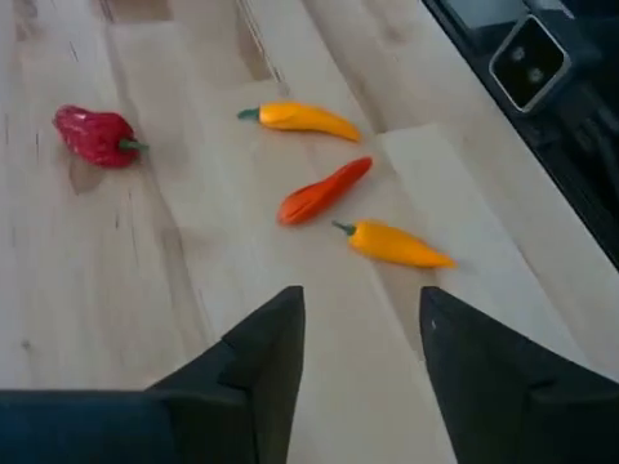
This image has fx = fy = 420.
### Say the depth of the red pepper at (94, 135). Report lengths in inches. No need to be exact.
That's 8 inches.

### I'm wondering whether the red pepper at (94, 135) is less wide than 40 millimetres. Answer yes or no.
Yes.

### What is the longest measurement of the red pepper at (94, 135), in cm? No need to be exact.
4 centimetres end to end.

